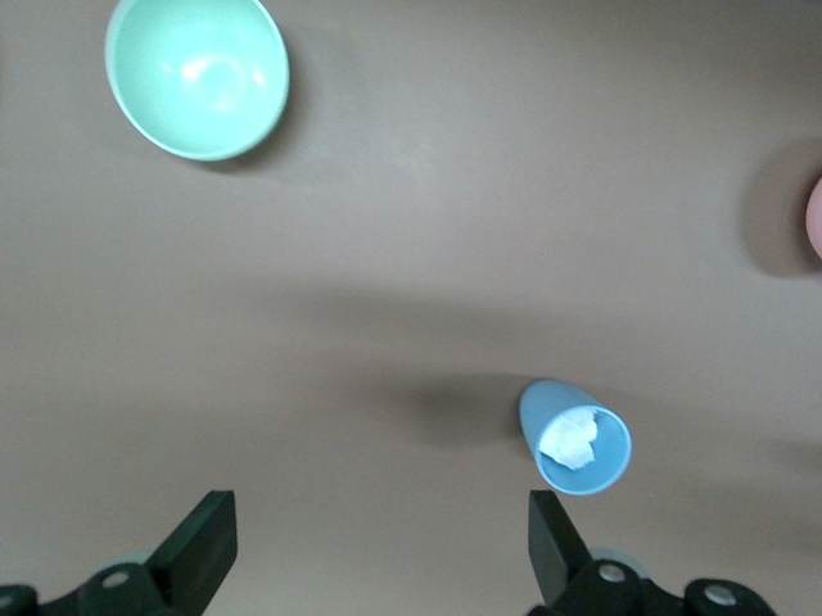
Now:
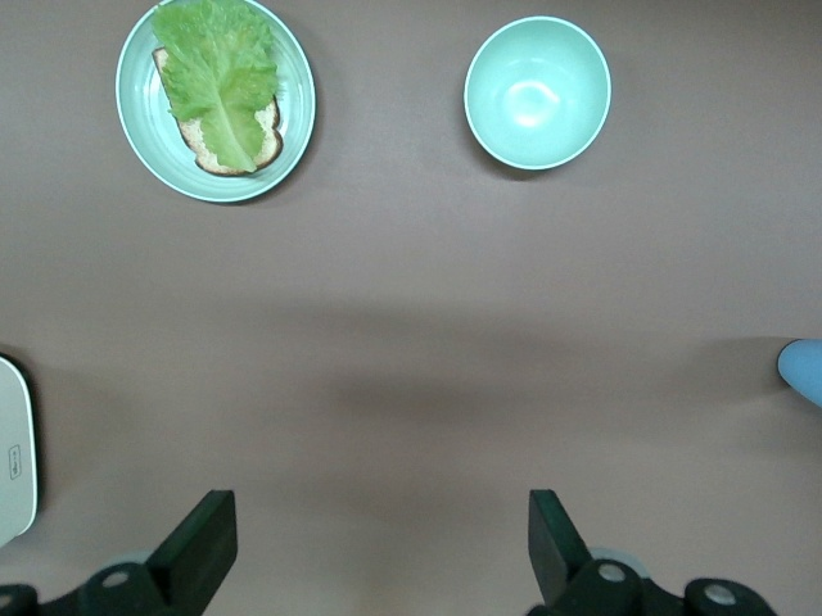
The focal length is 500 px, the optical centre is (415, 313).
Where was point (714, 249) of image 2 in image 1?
[446, 271]
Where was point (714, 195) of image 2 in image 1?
[445, 209]
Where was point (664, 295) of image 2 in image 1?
[389, 320]
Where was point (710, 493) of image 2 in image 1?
[446, 543]
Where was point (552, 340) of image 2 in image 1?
[260, 363]
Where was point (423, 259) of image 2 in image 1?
[102, 258]
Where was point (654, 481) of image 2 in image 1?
[382, 528]
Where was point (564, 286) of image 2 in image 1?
[272, 301]
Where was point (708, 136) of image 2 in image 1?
[437, 141]
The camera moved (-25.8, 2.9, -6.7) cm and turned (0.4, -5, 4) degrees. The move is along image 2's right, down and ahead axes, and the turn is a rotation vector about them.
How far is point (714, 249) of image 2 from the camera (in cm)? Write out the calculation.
In image 1: (446, 271)
Lens distortion: small
Without the rotation = (446, 271) rotated by (-0.4, 5, -4) degrees = (487, 271)
Parallax in x = 487 - 714 = -227 px
Pixels from centre = 487 - 415 = 72 px
Depth = (focal length · move right - pixels from centre · move ahead) / parallax = (500 · (-25.8) - 72 · (-6.7)) / (-227) = (-12900 - (-482.4)) / (-227) = -12417.6 / (-227) = 54.7 cm
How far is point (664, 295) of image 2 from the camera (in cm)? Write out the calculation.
In image 1: (389, 320)
Lens distortion: small
Without the rotation = (389, 320) rotated by (-0.4, 5, -4) degrees = (433, 324)
Parallax in x = 433 - 664 = -231 px
Pixels from centre = 433 - 415 = 18 px
Depth = (focal length · move right - pixels from centre · move ahead) / parallax = (500 · (-25.8) - 18 · (-6.7)) / (-231) = (-12900 - (-120.6)) / (-231) = -12779.4 / (-231) = 55.3 cm
